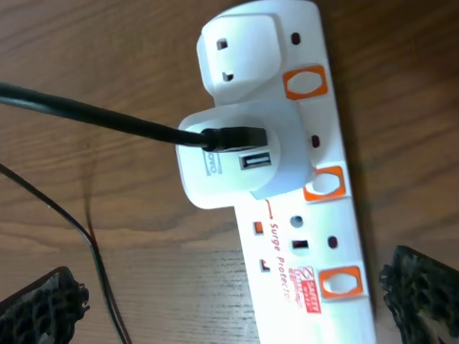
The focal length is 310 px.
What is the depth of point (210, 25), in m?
0.177
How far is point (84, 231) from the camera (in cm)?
27.3
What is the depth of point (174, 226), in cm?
23.4
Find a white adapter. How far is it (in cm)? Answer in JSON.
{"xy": [260, 47], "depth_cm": 16.6}
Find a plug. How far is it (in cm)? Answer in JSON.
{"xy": [229, 178], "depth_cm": 15.0}
